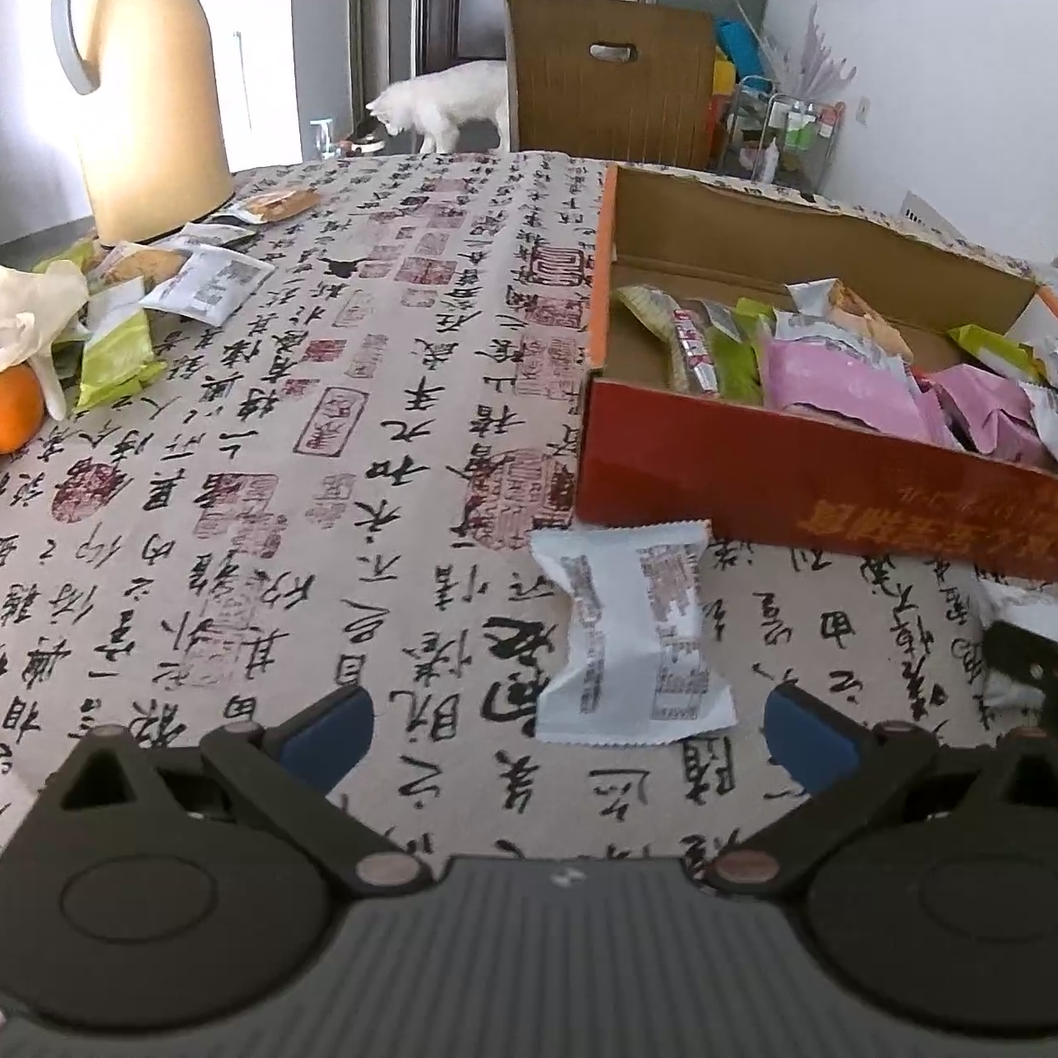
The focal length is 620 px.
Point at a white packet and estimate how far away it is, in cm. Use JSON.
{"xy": [634, 681], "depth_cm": 18.1}
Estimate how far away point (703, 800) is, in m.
0.17
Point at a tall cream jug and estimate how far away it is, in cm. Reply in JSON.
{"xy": [154, 165], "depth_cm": 35.0}
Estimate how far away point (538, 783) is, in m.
0.18
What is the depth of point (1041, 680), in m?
0.15
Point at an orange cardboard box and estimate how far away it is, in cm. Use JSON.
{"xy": [767, 477], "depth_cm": 20.6}
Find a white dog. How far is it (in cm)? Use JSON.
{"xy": [438, 102], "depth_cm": 197.8}
